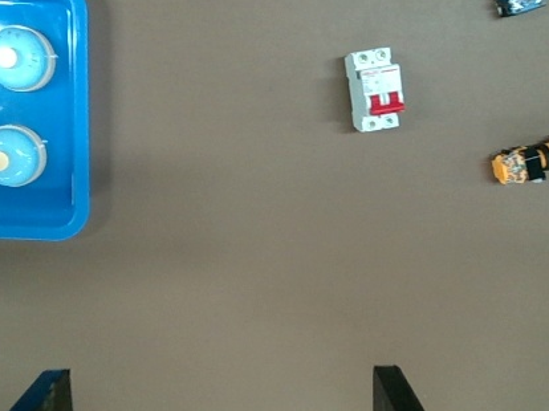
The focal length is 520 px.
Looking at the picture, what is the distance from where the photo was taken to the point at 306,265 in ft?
1.905

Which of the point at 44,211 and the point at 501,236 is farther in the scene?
the point at 501,236

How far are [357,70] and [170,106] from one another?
0.194m

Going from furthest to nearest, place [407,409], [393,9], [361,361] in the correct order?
[361,361]
[393,9]
[407,409]

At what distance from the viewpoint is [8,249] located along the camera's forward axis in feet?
1.822

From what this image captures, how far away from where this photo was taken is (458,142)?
0.558 metres

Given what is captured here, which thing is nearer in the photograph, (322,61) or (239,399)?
(322,61)

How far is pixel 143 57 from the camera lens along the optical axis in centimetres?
51.7

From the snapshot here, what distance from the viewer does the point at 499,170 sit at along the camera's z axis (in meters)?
0.551

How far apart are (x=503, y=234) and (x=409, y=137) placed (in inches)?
6.21

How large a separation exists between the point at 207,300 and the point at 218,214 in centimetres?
10.2

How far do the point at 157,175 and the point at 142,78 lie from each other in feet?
0.336

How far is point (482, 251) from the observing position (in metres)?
0.589

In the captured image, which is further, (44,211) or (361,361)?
(361,361)

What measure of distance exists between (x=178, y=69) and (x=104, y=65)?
0.250 feet

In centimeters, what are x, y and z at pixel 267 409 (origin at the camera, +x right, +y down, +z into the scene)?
(-0.9, 24.3, 62.0)

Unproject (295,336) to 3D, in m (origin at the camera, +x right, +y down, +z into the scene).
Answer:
(0.023, 0.151, 0.600)

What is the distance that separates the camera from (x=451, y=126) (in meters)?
0.553

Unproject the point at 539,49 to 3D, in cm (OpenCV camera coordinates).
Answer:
(27.7, -16.4, 54.0)

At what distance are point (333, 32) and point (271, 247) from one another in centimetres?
23.8

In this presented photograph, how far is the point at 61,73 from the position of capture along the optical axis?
1.681 feet

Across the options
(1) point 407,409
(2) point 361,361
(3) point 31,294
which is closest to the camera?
(1) point 407,409

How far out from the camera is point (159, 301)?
1.904 feet
